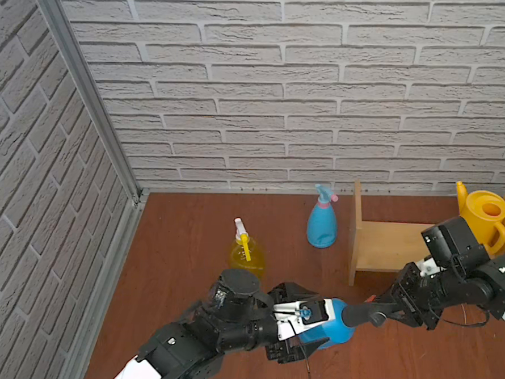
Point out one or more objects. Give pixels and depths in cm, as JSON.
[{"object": "small blue spray bottle", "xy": [321, 227], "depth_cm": 105.4}]
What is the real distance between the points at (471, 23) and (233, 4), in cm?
50.9
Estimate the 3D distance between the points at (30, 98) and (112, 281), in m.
0.47
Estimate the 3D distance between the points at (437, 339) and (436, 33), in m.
0.69
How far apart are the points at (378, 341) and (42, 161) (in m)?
0.81
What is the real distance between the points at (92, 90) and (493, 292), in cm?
97.9
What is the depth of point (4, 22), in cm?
73.0
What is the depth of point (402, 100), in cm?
103.5
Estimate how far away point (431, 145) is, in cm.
114.4
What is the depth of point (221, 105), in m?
1.04
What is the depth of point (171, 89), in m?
1.01
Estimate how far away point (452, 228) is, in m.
0.59
